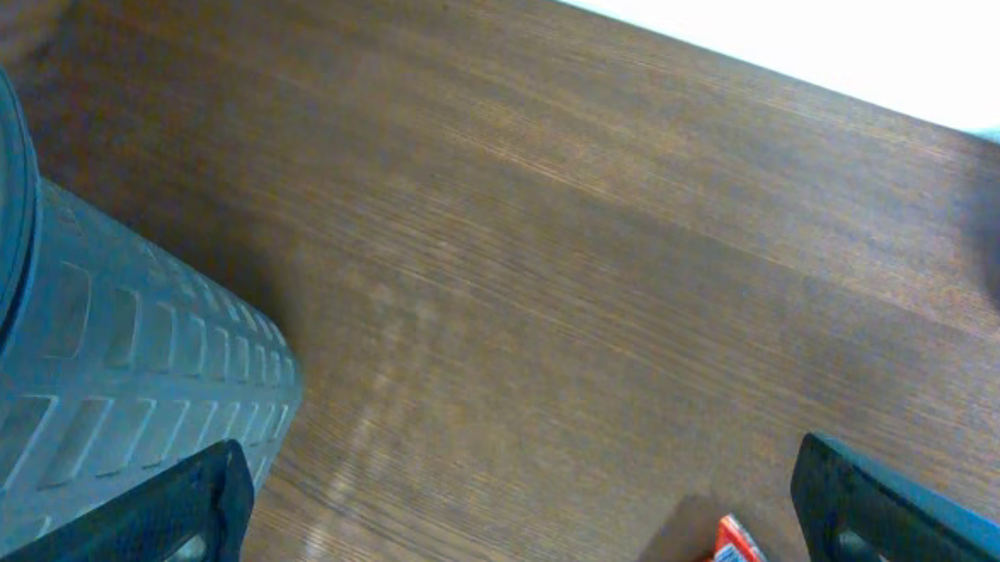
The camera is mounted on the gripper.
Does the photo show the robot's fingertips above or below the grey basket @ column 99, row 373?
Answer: Below
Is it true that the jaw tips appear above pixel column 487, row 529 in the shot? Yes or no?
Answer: Yes
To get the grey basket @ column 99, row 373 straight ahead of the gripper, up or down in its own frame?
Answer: Down
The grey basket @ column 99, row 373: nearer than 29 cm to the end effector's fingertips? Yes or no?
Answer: Yes
